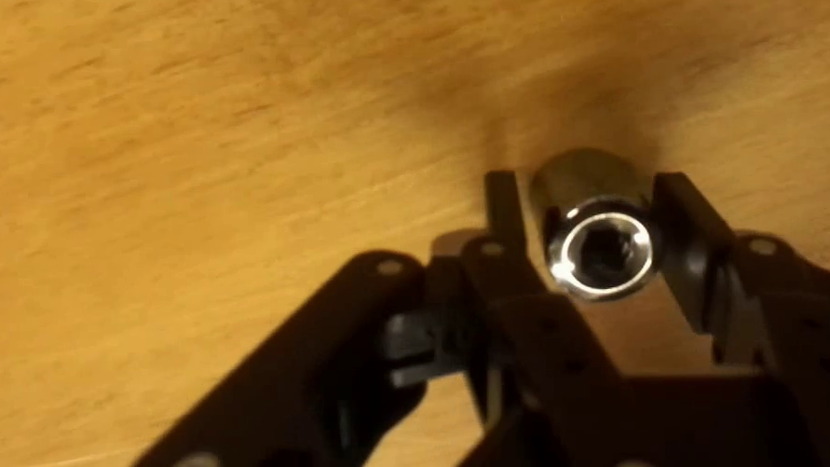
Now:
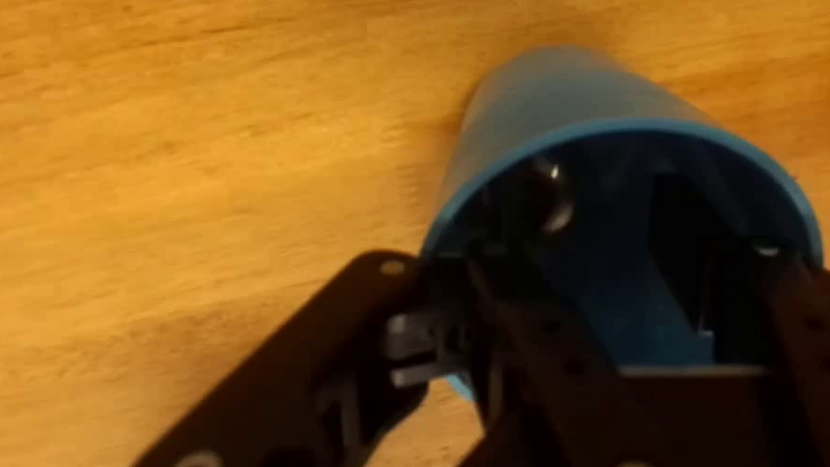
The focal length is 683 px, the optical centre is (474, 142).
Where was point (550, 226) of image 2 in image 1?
moved
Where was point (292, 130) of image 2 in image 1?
[748, 60]
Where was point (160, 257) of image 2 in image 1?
hidden
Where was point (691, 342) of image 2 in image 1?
moved
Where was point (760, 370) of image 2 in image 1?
on the gripper
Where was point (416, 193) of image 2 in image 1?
out of view
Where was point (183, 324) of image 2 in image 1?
hidden
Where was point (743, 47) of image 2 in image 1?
out of view
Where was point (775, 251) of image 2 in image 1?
on the gripper
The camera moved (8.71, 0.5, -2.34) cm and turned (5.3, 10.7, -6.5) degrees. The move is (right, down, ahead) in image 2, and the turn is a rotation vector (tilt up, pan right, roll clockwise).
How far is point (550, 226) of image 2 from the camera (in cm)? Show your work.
Same point in image 1: it moved, so can't triangulate
Estimated depth ≈ 20.5 cm
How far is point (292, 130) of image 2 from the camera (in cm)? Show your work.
Same point in image 1: (748, 60)
Lens distortion: small
Corrected for the turn = (748, 60) rotated by (-5.3, -10.7, 6.5) degrees = (611, 149)
Shift in x = 611 - 292 = 319 px
Pixels from centre = 611 - 474 = 137 px
Depth = (focal length × move right - pixels from centre × move ahead) / shift = (683 × 8.71 - 137 × (-2.34)) / 319 = (5948.93 - (-320.58)) / 319 = 6269.51 / 319 = 19.7 cm
